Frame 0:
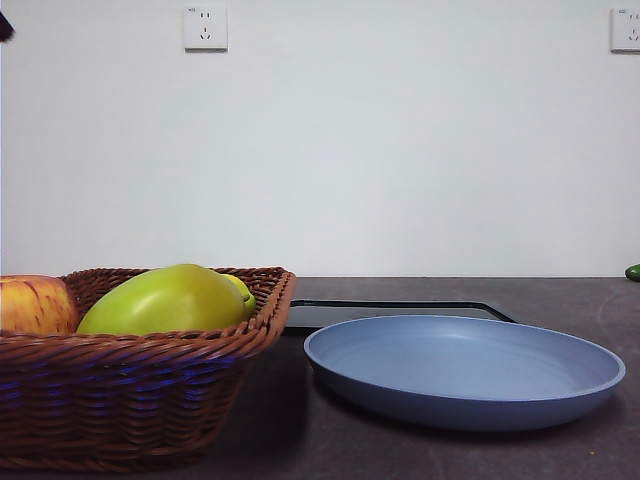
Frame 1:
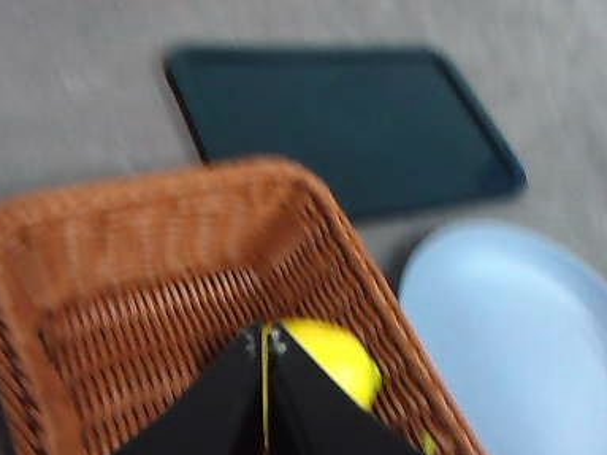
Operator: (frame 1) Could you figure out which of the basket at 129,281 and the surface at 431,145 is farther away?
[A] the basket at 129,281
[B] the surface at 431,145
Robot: [B] the surface at 431,145
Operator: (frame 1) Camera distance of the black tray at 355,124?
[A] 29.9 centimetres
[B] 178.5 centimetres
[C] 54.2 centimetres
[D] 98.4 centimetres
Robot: [C] 54.2 centimetres
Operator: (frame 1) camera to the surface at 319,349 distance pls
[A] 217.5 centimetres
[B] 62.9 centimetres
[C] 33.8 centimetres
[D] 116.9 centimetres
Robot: [C] 33.8 centimetres
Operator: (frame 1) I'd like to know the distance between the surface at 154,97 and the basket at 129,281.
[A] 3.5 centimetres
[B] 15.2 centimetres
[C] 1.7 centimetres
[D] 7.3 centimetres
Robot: [B] 15.2 centimetres
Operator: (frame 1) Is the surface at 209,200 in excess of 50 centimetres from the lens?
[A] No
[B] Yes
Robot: [A] No
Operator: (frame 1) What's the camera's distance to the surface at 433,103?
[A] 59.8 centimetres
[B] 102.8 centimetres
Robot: [A] 59.8 centimetres
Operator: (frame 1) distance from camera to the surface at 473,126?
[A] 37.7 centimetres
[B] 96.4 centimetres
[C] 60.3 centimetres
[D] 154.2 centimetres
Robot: [C] 60.3 centimetres
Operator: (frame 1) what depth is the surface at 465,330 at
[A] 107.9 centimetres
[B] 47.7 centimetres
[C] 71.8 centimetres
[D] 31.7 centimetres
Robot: [B] 47.7 centimetres
